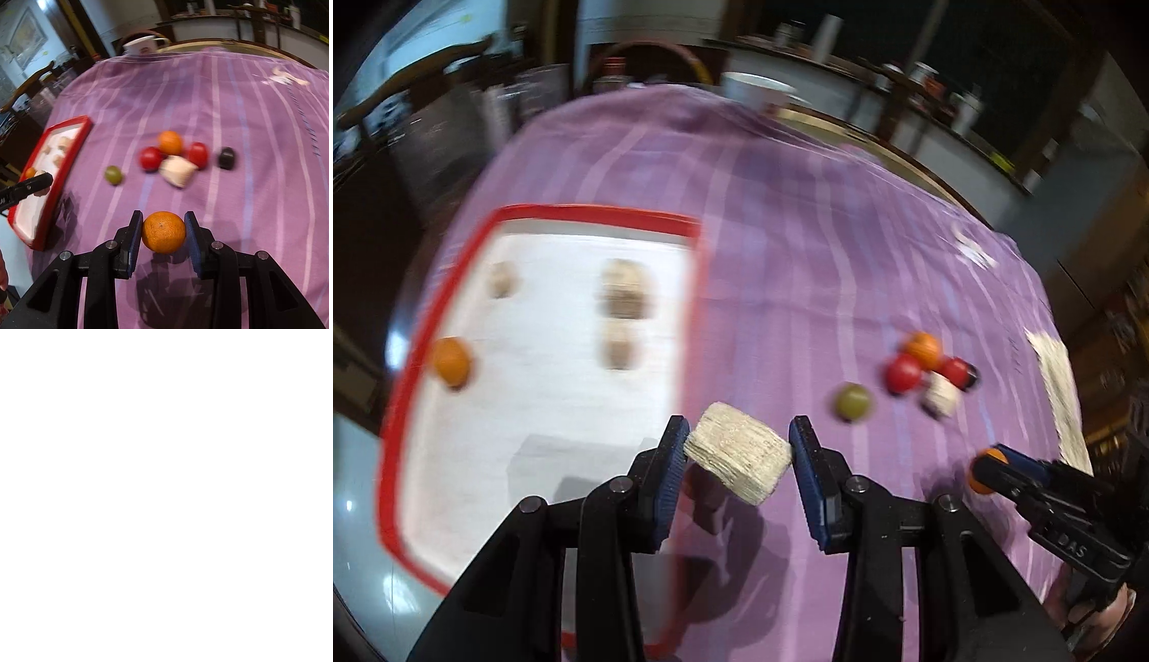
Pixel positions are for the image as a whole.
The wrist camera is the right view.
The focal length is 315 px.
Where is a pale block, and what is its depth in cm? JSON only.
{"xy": [738, 458], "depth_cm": 10.1}
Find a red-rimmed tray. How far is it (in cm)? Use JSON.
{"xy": [537, 214], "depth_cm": 22.1}
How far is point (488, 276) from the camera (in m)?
0.201
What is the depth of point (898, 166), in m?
0.557
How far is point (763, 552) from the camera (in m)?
0.153
